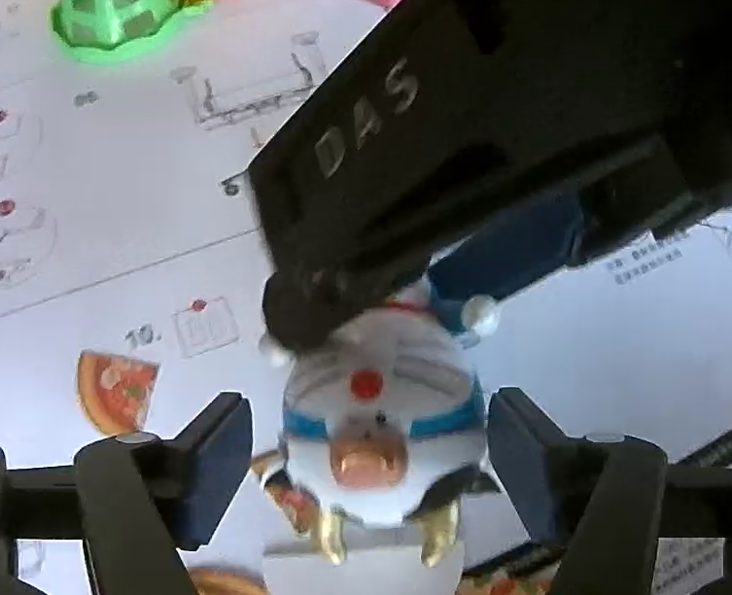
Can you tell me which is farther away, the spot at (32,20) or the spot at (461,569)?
The spot at (32,20).
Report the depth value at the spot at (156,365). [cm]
~20.9cm.
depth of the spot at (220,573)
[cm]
~18.0cm.
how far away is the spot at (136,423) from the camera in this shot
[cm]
~20.0cm.
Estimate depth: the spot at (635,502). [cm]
~8.2cm.
